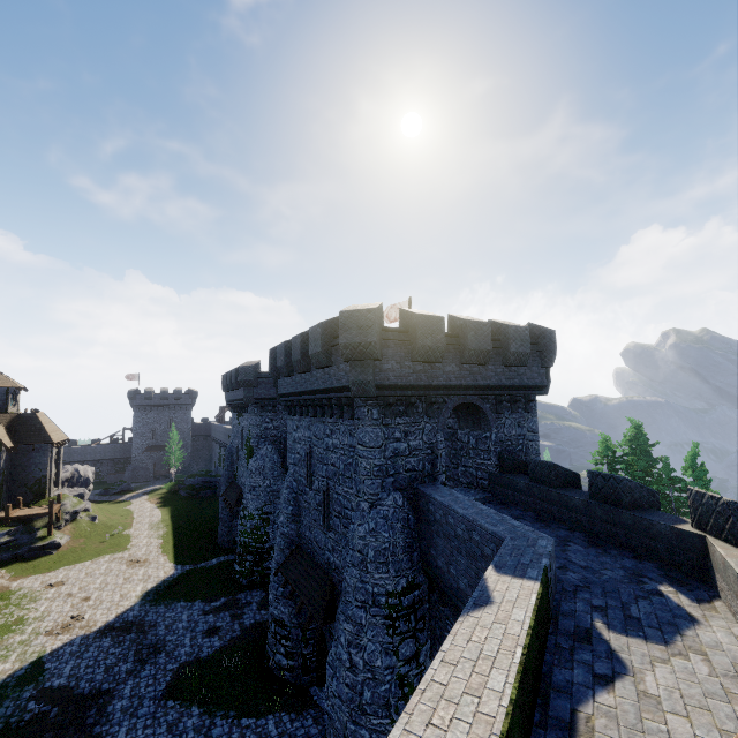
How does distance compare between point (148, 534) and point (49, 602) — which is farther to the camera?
point (148, 534)

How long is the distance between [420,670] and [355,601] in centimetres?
315

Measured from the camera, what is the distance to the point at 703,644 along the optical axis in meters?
6.32

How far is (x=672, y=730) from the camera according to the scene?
469cm

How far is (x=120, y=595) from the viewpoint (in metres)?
26.5

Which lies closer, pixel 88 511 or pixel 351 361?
pixel 351 361

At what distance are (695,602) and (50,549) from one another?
45.2m

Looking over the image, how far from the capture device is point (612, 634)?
21.6 feet

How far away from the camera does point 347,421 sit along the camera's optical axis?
14.9m

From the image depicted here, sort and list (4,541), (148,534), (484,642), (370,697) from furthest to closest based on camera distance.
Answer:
(148,534) > (4,541) > (370,697) > (484,642)

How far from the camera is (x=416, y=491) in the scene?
14.2m

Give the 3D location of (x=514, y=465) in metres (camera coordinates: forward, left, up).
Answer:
(16.03, -6.34, -4.18)

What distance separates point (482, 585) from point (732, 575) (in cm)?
481

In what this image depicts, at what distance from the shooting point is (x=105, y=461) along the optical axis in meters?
69.8

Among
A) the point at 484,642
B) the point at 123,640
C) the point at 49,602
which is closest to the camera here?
the point at 484,642

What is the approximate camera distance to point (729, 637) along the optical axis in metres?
6.46

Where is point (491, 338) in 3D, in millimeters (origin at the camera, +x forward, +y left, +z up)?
(16516, -5497, 1368)

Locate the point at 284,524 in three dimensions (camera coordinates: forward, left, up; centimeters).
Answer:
(2016, 463, -847)

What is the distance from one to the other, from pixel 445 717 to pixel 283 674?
64.0 ft

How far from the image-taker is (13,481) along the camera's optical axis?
37031 millimetres

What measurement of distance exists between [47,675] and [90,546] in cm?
2013

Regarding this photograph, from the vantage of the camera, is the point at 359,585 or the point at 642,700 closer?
the point at 642,700

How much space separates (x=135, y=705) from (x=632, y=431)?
2011 inches
